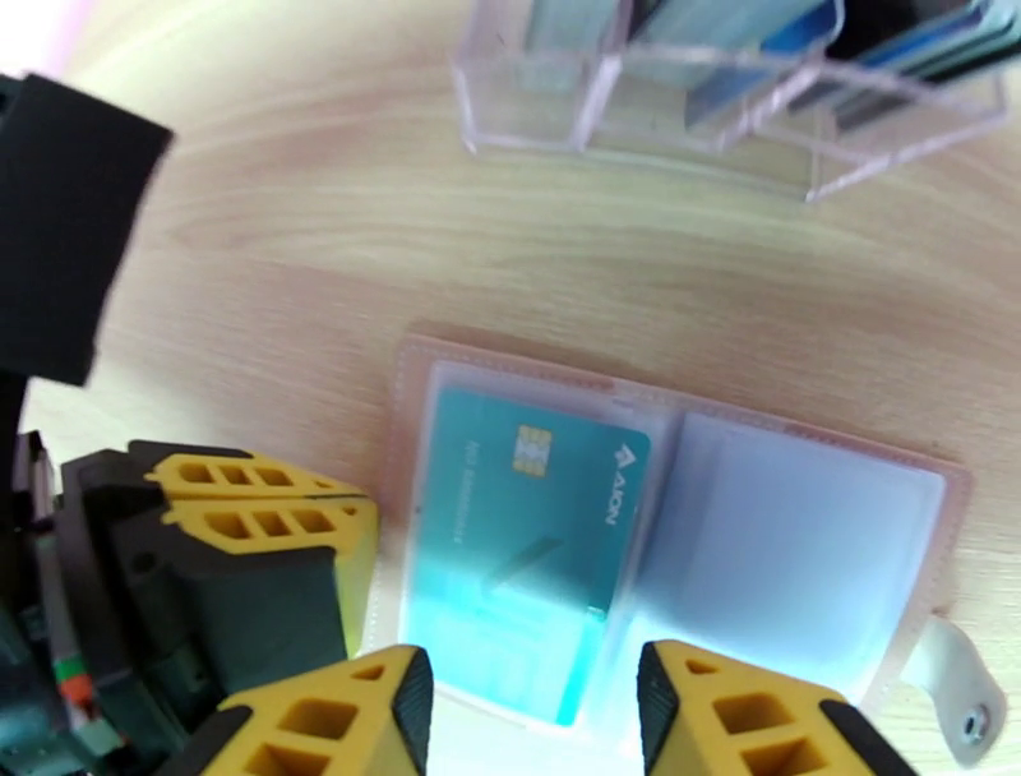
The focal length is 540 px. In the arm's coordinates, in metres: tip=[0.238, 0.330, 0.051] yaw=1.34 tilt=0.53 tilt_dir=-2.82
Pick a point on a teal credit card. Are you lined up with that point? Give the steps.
Teal credit card: at (537, 536)
Spot straight below the gripper: (583, 594)
Error right in the image ~ -0.011 m
Error up in the image ~ 0.014 m
Image right, in the arm's axes = (cos(yaw), sin(yaw)) = (cos(1.34), sin(1.34)) = (0.229, 0.973)
Image up, in the arm's axes = (-sin(yaw), cos(yaw)) = (-0.973, 0.229)
Move = error right * image right + error up * image up = -0.011 * (0.229, 0.973) + 0.014 * (-0.973, 0.229) = (-0.016, -0.007) m
New position = tip + move = (0.238, 0.330) + (-0.016, -0.007) = (0.222, 0.323) m
Length of the move = sqrt((-0.016)**2 + (-0.007)**2) = 0.017 m
Lined up (within 0.02 m)? 0.017 < 0.02, so yes
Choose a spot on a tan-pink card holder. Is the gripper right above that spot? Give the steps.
Tan-pink card holder: at (414, 370)
Spot straight below the gripper: (583, 594)
Error right in the image ~ -0.049 m
Error up in the image ~ 0.055 m
Image right, in the arm's axes = (cos(yaw), sin(yaw)) = (cos(1.34), sin(1.34)) = (0.229, 0.973)
Image up, in the arm's axes = (-sin(yaw), cos(yaw)) = (-0.973, 0.229)
Move = error right * image right + error up * image up = -0.049 * (0.229, 0.973) + 0.055 * (-0.973, 0.229) = (-0.065, -0.035) m
New position = tip + move = (0.238, 0.330) + (-0.065, -0.035) = (0.173, 0.295) m
Length of the move = sqrt((-0.065)**2 + (-0.035)**2) = 0.074 m
Lined up (within 0.02 m)? 0.074 >= 0.02, so no
